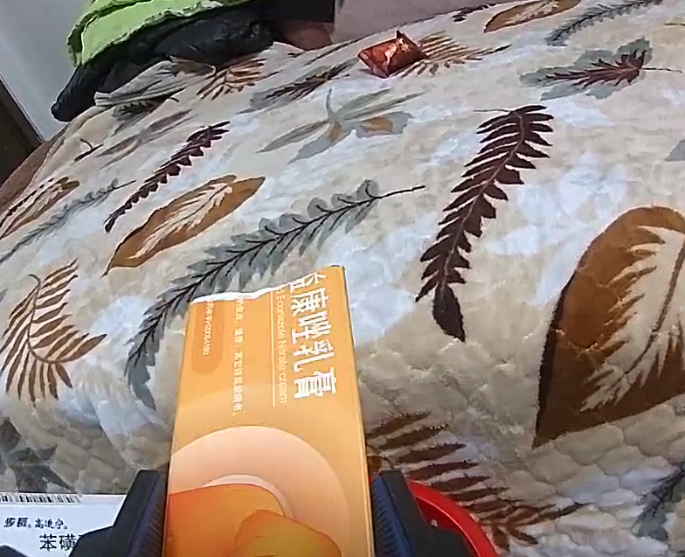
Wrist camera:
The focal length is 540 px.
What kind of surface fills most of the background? A quilted cover with a leaf pattern
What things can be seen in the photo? An orange box in a gripper, a white box with a barcode, part of a red round object, a small shiny reddish packet, and green and black fabric on a leaf-patterned cover.
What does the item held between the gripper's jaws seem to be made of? Thin printed cardboard
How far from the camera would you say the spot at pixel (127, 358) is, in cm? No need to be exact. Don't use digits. Thirty-six centimetres.
